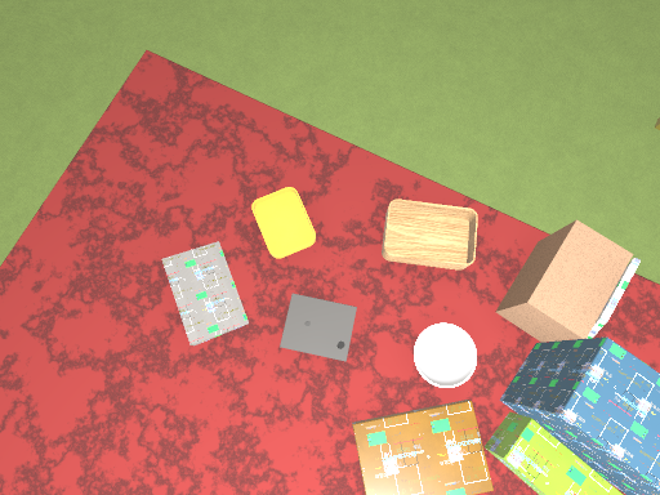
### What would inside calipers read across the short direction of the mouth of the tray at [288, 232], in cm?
7.3

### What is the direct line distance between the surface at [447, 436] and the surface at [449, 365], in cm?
9.7

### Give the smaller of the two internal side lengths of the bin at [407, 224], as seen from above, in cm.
8.4

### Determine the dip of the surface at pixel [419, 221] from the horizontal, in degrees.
0

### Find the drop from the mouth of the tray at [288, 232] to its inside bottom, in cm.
1.6

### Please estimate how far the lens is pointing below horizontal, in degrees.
77

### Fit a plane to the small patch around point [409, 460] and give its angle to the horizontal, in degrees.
0

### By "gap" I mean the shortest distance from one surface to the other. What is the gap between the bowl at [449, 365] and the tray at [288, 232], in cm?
21.1

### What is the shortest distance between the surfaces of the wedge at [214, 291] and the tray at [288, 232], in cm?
6.7

